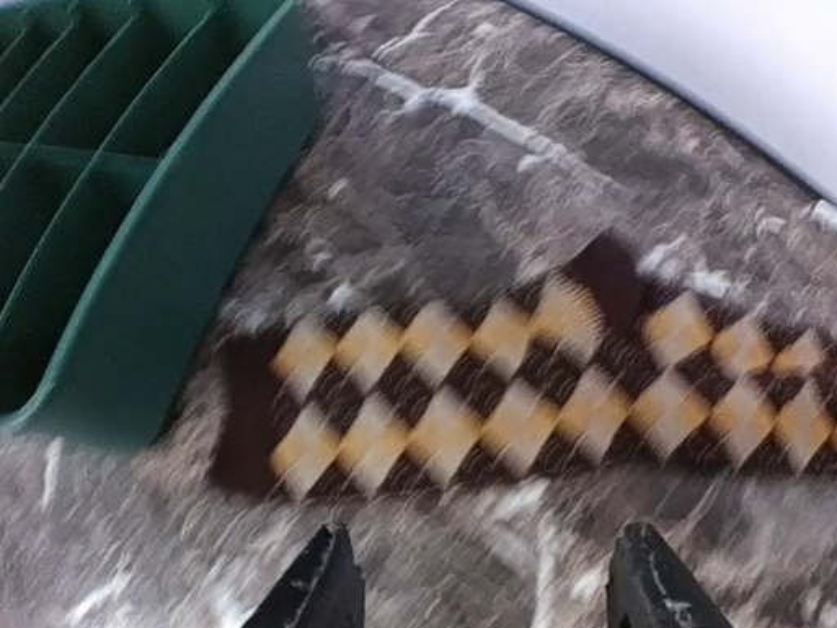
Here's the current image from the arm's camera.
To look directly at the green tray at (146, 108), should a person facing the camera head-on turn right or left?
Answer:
right
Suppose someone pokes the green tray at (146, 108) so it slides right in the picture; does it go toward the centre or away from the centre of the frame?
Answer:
toward the centre
